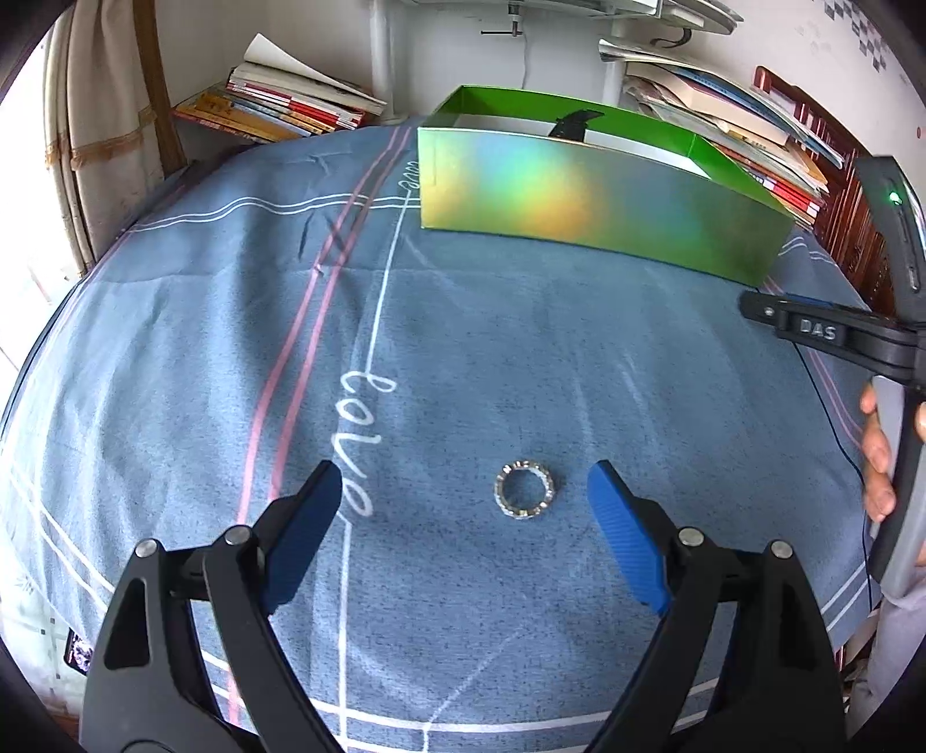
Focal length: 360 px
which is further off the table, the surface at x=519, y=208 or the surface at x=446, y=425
The surface at x=519, y=208.
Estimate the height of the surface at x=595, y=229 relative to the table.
0.016 meters.
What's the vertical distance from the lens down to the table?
0.127 meters.
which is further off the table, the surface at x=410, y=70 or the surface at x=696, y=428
The surface at x=410, y=70.
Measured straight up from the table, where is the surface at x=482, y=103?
0.053 meters.
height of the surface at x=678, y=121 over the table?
0.079 meters.
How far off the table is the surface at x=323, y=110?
0.042 meters.
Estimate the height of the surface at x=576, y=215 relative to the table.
0.024 meters.
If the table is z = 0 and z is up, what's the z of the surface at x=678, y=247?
0.017 meters.
